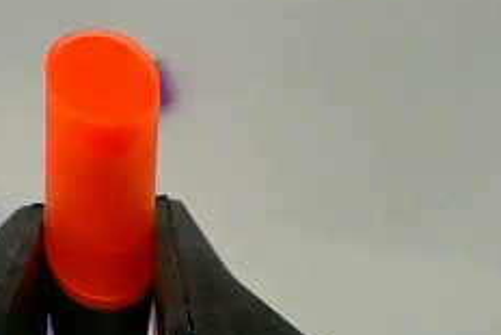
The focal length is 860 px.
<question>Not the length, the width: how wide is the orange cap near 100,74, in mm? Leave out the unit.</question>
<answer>15</answer>
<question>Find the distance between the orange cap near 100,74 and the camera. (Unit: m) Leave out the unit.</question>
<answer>0.118</answer>
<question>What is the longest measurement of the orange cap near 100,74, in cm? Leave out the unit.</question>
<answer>4.2</answer>
